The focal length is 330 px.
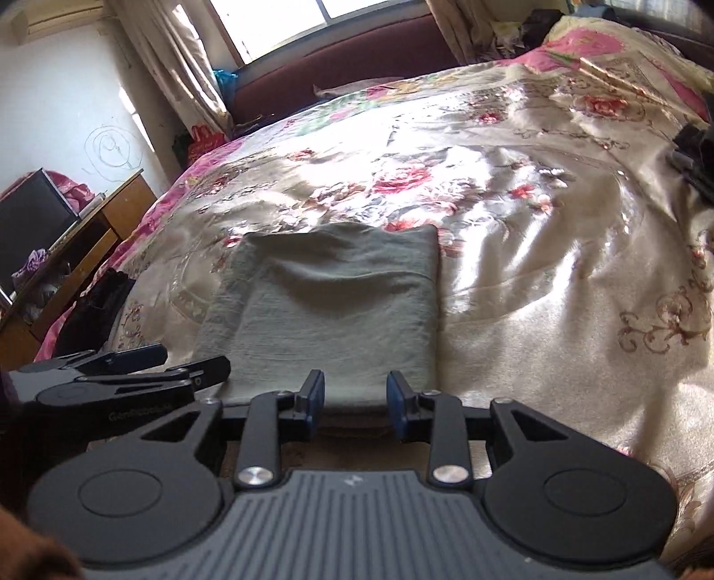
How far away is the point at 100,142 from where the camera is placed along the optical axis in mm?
1593

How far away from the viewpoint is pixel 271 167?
29.09 inches

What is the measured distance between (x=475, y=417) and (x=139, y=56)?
303.2 cm

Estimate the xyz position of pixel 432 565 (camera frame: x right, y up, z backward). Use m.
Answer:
(0.012, -0.039, -0.036)

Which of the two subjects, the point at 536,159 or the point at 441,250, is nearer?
the point at 441,250

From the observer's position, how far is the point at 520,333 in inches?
8.26

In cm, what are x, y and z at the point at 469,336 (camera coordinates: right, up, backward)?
(8.8, -2.7, -22.7)

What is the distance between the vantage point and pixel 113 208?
1273 mm

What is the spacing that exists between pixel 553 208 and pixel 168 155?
105.42 inches

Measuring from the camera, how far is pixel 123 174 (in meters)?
1.784

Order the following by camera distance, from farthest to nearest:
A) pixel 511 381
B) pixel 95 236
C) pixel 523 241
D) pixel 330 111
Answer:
pixel 95 236
pixel 330 111
pixel 523 241
pixel 511 381

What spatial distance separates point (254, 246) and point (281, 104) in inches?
82.42

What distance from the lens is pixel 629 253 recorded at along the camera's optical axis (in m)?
0.204

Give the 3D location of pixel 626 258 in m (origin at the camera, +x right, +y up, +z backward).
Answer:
(0.232, 0.032, -0.203)

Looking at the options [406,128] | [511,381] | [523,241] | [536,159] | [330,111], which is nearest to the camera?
[511,381]

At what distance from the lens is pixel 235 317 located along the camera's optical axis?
0.278m

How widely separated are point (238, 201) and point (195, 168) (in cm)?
78.5

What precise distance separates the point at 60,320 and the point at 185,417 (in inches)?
35.81

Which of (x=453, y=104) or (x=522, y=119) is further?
(x=453, y=104)

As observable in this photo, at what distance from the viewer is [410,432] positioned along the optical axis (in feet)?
0.285

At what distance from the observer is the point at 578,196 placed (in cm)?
27.7

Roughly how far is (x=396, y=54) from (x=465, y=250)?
201.4cm

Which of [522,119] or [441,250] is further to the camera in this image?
[522,119]
